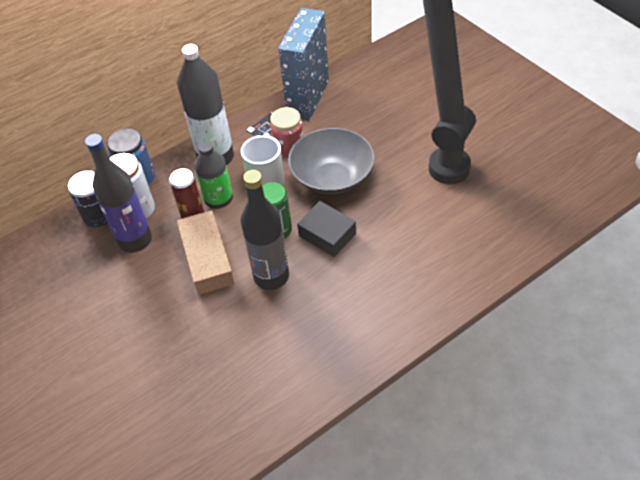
Could you estimate how far the bottle at pixel (213,177) is from the camera (feet)? Reply in plain English. -> I'd estimate 5.1 ft.
From the camera, how far is the surface at (631,123) (feet)? Reply in plain English. -> The depth is 9.1 ft.
Range to the box at pixel (205,253) (feet)? Reply in plain English. -> 4.9 ft or so.
